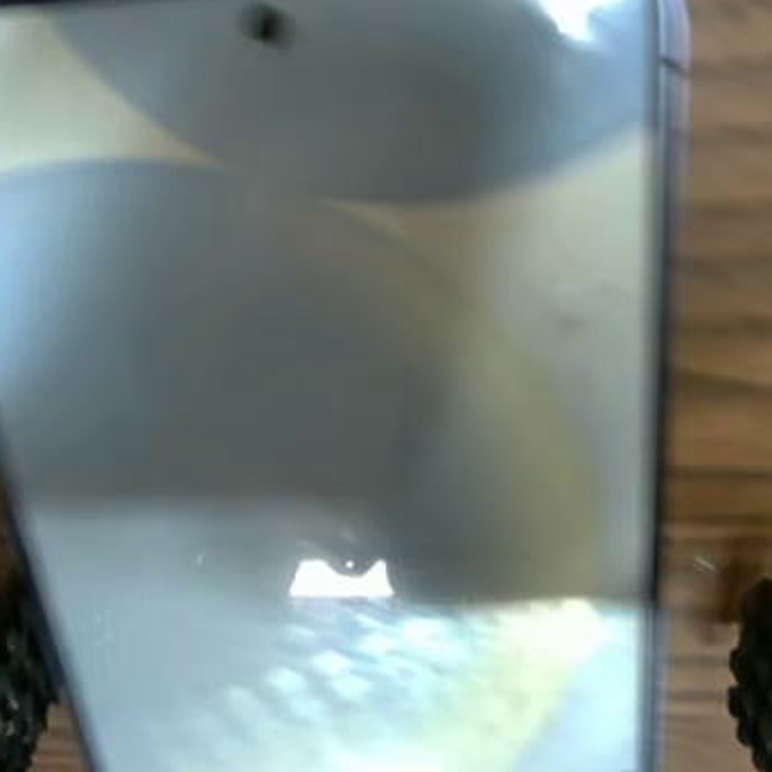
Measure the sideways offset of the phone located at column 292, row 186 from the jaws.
Left by 0.01 meters.
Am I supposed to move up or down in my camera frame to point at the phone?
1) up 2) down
1) up
